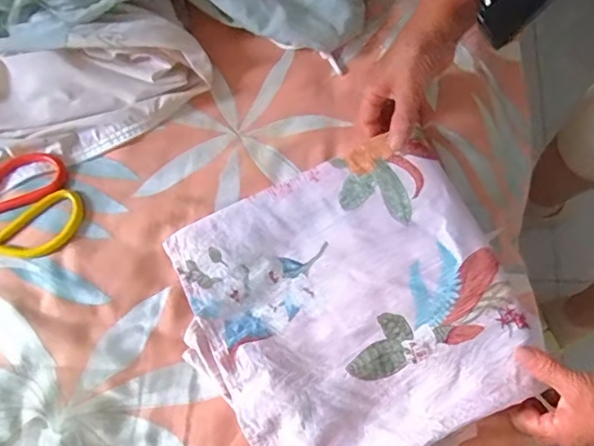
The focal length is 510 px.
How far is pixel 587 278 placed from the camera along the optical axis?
3.314 feet

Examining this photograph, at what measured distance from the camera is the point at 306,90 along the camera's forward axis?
1.913ft

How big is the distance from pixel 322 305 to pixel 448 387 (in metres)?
0.138

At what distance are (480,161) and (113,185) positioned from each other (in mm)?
398

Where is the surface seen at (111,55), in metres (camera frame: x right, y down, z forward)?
(-0.190, -0.173, 0.558)

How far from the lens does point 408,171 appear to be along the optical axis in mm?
508

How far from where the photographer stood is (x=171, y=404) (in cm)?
49.8

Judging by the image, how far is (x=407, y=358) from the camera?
46.1 centimetres

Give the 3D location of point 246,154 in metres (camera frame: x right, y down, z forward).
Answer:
(-0.053, -0.074, 0.567)

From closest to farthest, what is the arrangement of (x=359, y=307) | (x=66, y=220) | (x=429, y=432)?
1. (x=429, y=432)
2. (x=359, y=307)
3. (x=66, y=220)

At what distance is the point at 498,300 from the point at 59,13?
51.7cm

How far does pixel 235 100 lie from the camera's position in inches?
23.00

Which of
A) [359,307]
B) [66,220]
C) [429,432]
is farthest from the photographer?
[66,220]

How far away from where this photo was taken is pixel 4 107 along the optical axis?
584 mm

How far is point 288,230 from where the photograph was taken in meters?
0.518

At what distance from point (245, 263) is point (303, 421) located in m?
0.161

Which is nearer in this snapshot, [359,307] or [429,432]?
[429,432]

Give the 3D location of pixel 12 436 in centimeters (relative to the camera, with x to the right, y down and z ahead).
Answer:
(-25.9, 19.7, 49.9)

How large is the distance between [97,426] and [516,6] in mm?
522

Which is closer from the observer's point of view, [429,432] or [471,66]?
[429,432]

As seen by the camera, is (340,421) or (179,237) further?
(179,237)

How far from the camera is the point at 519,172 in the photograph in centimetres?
56.4

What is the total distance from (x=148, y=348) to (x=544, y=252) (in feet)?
2.821
